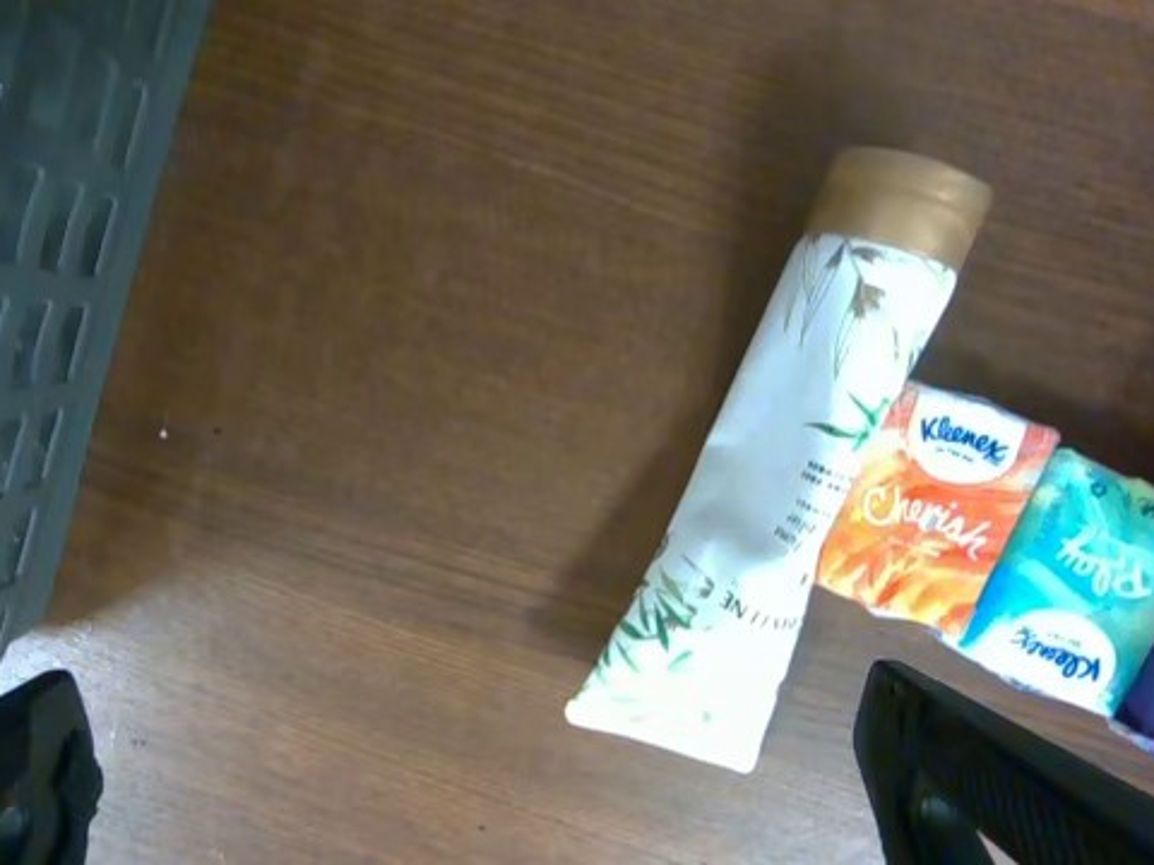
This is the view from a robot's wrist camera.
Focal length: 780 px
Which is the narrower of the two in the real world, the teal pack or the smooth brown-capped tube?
the smooth brown-capped tube
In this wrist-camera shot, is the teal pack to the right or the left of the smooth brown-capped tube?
right
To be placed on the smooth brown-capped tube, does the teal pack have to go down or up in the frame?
up
